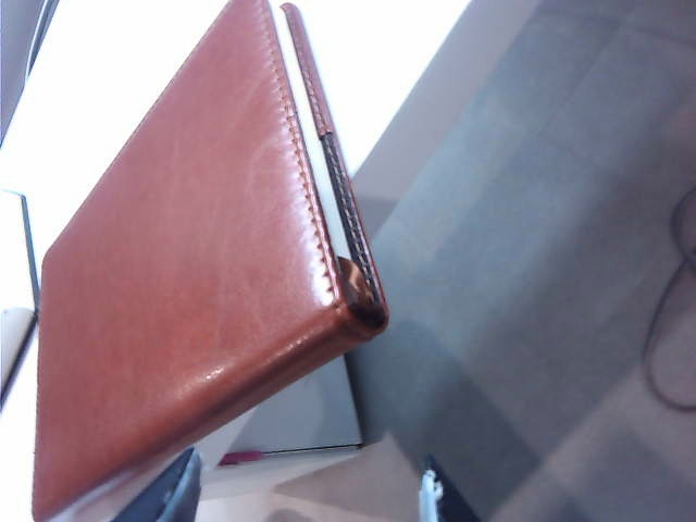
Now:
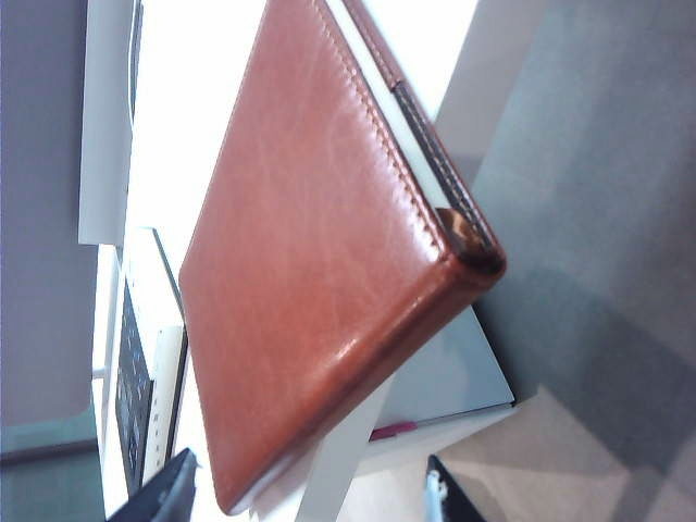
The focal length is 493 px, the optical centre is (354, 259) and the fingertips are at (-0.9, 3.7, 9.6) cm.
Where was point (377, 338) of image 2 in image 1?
[255, 366]
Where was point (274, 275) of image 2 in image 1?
[159, 282]
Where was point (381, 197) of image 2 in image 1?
[290, 234]
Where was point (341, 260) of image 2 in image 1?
[235, 284]
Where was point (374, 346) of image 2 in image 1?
[250, 373]
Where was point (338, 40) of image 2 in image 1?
[282, 79]
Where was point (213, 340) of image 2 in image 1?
[70, 335]
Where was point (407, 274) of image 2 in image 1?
[299, 312]
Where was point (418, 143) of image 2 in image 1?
[334, 192]
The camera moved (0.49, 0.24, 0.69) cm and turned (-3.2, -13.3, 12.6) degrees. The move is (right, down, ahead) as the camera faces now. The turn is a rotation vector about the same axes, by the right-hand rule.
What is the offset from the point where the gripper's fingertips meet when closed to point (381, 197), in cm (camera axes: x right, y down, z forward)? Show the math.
Same point in image 1: (290, 234)
Lens distortion: small
With the camera's turn undone = (290, 234) rotated by (3.2, 13.3, -12.6) degrees = (397, 209)
Shift in x = 397 - 381 = 16 px
Pixels from centre = 397 - 354 = 43 px
Depth = (focal length * move right - pixels from centre * move ahead) / shift = (493 * 0.49 - 43 * 0.69) / 16 = (241.57 - 29.67) / 16 = 211.9 / 16 = 13.2 cm
Right of the camera = (x - centre x) * depth / focal length = (381 - 354) * 13.2 / 493 = 0.7 cm
Down from the camera = (y - centre y) * depth / focal length = (197 - 259) * 13.2 / 493 = -1.7 cm
From the fingertips = (right, down, depth) - fingertips = (0.7, -1.7, 13.2) - (-0.9, 3.7, 9.6) = (1.6, -5.4, 3.6) cm
Would closing now pinch that exact spot? no
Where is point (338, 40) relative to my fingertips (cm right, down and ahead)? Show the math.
Same point in image 1: (282, 79)
Lens distortion: small
With the camera's turn undone = (282, 79) rotated by (3.2, 13.3, -12.6) degrees = (355, 58)
Shift in y = 58 - 40 = 18 px
Pixels from centre = 58 - 259 = -201 px
Depth = (focal length * move down - pixels from centre * move ahead) / shift = (493 * 0.24 - (-201) * 0.69) / 18 = (118.32 - (-138.69)) / 18 = 257.01 / 18 = 14.3 cm
Right of the camera = (x - centre x) * depth / focal length = (338 - 354) * 14.3 / 493 = -0.5 cm
Down from the camera = (y - centre y) * depth / focal length = (40 - 259) * 14.3 / 493 = -6.4 cm
From the fingertips = (right, down, depth) - fingertips = (-0.5, -6.4, 14.3) - (-0.9, 3.7, 9.6) = (0.4, -10.1, 4.7) cm
Would closing now pinch that exact spot? no
